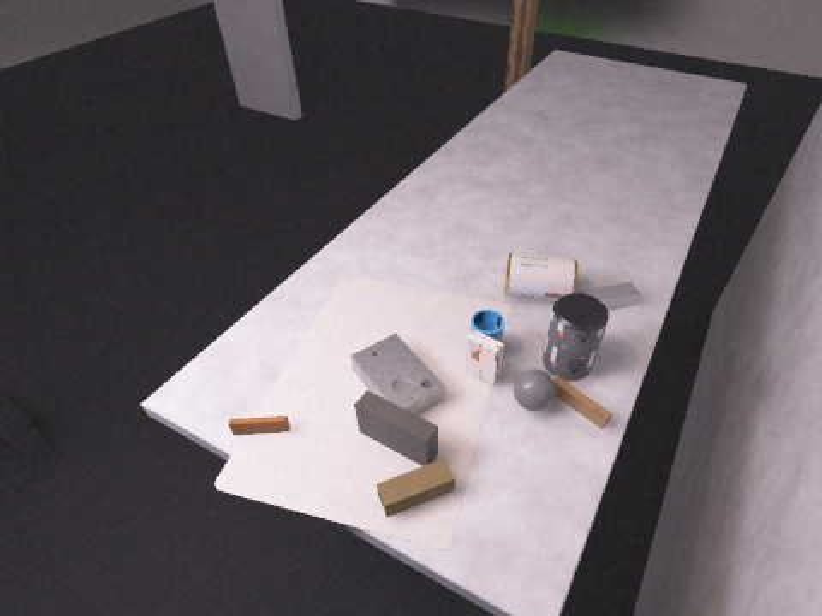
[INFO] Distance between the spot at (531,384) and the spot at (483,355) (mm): 77
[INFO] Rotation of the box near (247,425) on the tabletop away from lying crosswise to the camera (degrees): 2
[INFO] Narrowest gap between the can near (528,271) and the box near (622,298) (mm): 14
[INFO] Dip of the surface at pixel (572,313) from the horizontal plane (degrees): 1
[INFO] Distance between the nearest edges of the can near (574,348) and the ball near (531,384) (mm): 30
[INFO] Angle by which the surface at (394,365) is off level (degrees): 0
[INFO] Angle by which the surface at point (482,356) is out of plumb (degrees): 0
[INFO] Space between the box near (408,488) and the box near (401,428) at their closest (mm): 9
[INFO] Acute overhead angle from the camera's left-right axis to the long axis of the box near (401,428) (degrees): 33
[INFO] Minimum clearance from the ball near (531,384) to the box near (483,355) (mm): 28
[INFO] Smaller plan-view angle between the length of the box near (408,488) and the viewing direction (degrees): 70
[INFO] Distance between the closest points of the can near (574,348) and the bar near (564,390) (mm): 13
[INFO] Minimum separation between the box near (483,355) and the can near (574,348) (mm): 72
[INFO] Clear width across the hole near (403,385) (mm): 29
